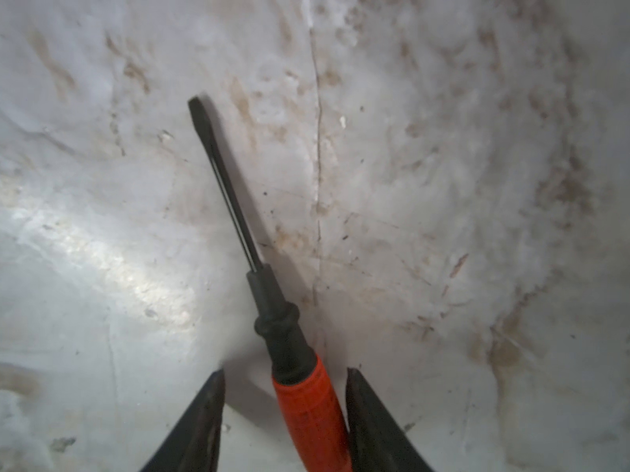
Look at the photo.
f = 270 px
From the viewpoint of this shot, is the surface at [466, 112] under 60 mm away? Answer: no
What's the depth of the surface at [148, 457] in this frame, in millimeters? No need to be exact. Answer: 95 mm
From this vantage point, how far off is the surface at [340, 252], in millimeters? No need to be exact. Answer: 90 mm
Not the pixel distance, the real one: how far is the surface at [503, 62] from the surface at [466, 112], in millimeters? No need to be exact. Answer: 16 mm
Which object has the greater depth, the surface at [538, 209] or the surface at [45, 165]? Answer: the surface at [538, 209]
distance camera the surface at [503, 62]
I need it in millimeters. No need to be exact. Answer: 86 mm
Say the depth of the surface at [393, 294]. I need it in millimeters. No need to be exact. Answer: 97 mm
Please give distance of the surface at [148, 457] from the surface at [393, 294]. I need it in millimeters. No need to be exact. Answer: 108 mm
